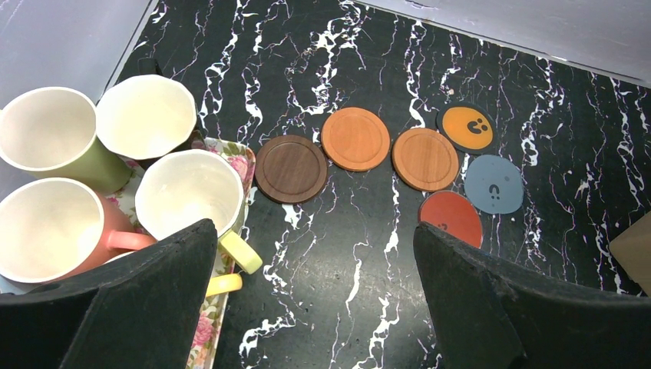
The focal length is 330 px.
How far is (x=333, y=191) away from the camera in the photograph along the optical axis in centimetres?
40.9

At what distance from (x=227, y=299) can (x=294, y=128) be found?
219 mm

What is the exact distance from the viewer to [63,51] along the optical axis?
0.366 meters

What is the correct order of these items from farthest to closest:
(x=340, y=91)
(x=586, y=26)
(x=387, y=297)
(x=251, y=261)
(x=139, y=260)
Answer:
(x=586, y=26) > (x=340, y=91) > (x=387, y=297) > (x=251, y=261) > (x=139, y=260)

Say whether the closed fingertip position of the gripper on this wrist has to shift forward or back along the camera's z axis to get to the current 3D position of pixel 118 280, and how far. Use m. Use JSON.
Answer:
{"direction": "back", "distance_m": 0.070}

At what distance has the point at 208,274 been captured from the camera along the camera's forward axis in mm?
140

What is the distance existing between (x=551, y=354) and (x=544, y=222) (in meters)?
0.450

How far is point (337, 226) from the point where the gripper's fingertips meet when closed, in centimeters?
24.9

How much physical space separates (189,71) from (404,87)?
295 mm

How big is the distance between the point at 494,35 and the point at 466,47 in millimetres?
58

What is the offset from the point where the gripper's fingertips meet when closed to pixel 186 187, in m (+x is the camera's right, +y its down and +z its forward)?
(-0.106, -0.018, 0.120)

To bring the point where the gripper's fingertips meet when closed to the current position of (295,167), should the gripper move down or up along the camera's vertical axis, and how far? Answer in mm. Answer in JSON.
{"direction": "up", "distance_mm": 43}

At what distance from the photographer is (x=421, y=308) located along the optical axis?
37.7 cm

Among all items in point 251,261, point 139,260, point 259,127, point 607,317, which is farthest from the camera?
point 259,127

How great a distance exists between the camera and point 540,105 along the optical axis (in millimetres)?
498

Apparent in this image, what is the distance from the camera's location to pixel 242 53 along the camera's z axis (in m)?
0.456

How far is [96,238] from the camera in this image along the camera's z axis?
10.07 inches

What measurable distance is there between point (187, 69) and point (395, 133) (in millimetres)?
289

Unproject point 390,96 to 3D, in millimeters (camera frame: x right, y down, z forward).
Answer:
(99, -128, 466)

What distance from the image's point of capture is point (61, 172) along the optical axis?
27.3 centimetres

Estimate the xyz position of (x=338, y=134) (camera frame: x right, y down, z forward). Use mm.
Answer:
(25, -69, 428)

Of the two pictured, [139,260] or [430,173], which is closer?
[139,260]

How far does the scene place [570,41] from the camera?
0.523 metres

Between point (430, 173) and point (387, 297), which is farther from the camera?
point (430, 173)

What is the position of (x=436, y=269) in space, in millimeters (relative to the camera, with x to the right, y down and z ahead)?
(43, 30, 121)

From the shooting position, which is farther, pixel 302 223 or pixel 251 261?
pixel 302 223

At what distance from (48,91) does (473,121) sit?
1.616 feet
